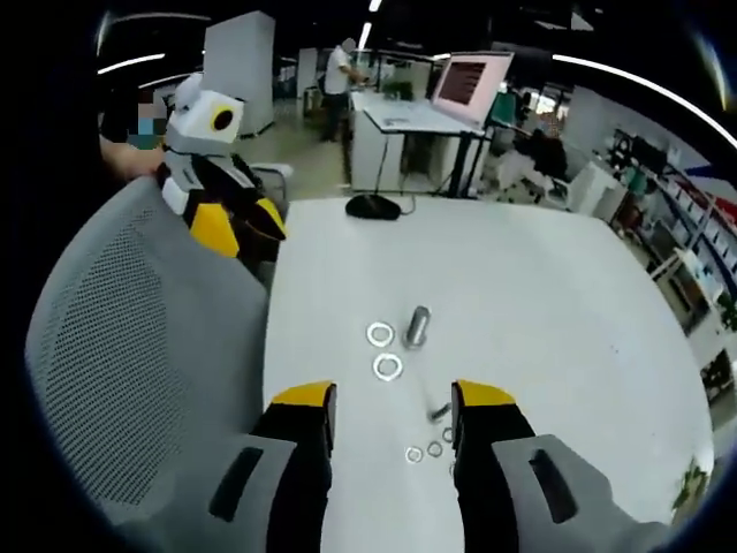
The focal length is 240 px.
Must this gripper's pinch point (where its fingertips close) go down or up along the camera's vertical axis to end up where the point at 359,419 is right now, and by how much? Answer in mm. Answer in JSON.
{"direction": "down", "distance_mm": 97}

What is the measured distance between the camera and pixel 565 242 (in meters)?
0.530

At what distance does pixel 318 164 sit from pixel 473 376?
282.7 centimetres

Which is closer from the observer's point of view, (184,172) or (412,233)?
(184,172)

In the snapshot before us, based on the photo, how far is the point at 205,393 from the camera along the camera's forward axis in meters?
0.182

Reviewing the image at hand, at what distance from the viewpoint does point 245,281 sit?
0.966ft

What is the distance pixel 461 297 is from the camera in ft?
1.181

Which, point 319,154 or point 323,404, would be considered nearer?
point 323,404

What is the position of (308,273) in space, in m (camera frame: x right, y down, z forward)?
(-0.115, -0.006, 0.366)

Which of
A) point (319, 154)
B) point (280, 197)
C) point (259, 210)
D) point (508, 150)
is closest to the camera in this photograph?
point (259, 210)

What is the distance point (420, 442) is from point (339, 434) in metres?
0.086

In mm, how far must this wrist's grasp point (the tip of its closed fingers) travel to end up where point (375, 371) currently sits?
153

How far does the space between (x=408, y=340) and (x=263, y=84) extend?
15.405ft

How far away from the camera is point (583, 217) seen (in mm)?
698

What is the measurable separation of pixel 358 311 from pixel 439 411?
0.168m

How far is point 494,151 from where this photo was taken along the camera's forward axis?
1880 mm

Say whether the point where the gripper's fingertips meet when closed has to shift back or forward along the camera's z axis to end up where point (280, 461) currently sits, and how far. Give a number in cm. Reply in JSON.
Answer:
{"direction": "back", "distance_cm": 7.6}

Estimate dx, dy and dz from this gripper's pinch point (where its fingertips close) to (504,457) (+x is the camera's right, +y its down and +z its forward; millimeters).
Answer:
(21, -7, -82)

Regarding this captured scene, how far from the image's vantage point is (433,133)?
1.591ft

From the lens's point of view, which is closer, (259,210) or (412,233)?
(259,210)

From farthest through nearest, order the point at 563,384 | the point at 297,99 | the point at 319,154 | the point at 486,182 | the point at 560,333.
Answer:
the point at 297,99
the point at 319,154
the point at 486,182
the point at 560,333
the point at 563,384

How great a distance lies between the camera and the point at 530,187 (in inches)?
72.15

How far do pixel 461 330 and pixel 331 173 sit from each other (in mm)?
2471

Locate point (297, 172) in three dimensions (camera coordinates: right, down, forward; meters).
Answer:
(-0.931, -1.150, 2.389)

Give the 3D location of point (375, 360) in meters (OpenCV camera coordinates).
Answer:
(-0.008, 0.099, 0.280)

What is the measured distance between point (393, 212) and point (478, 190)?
1.937 metres

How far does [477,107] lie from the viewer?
475 millimetres
